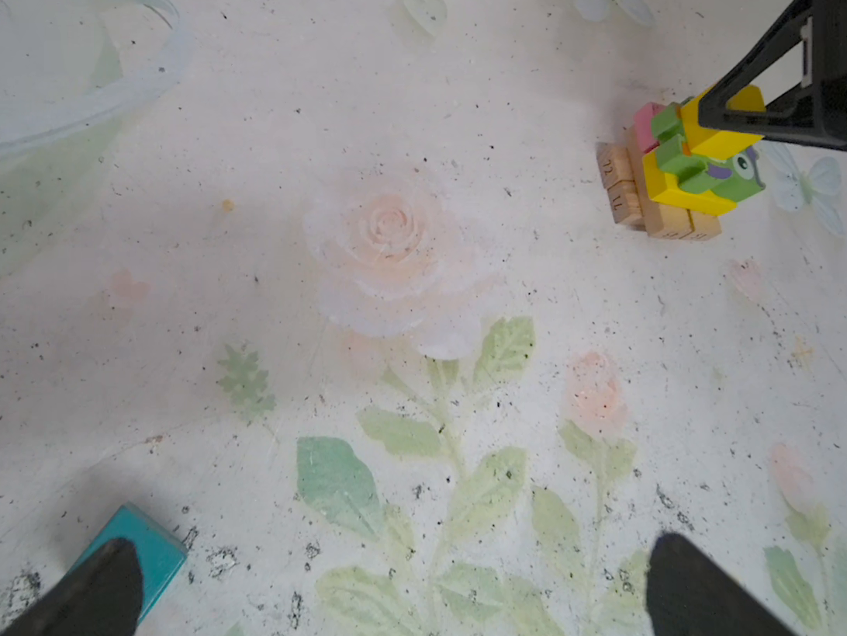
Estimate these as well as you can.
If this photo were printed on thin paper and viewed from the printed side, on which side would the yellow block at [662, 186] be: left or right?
Right
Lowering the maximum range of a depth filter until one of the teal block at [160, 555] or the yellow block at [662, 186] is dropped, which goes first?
The yellow block
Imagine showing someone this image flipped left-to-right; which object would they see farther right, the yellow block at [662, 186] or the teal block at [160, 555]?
The teal block
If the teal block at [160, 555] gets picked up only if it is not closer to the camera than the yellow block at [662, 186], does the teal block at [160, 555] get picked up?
No
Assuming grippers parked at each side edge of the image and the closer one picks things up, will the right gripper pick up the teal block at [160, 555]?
No
